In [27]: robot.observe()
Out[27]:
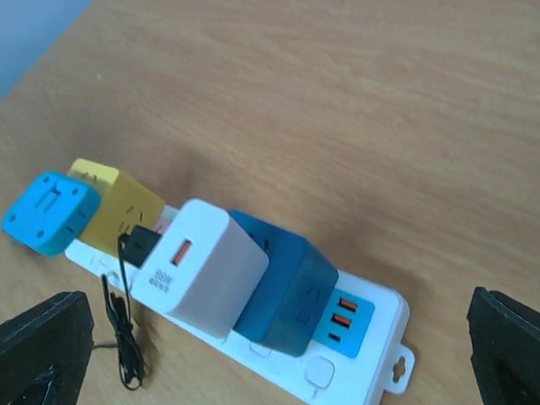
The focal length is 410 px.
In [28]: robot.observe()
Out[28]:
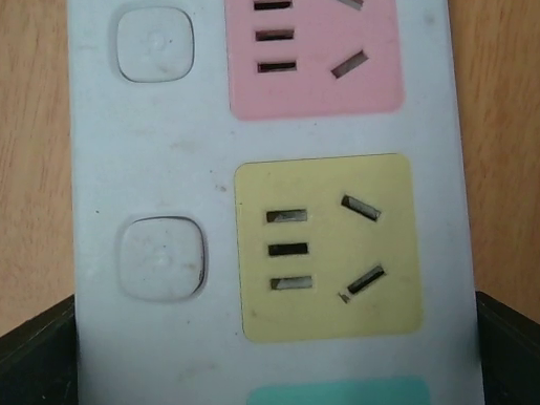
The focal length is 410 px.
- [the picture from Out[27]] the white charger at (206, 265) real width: 2.1 inches
